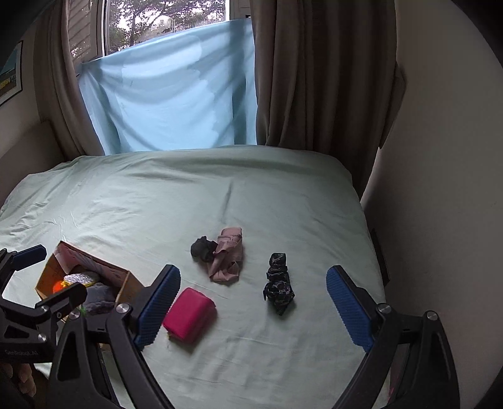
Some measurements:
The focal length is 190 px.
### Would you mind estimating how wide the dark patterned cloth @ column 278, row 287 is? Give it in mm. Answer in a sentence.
I'd put it at 47 millimeters.

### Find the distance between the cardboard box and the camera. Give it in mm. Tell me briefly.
Estimated at 256 millimeters.

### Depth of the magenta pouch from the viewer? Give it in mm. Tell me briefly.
Roughly 278 millimeters.

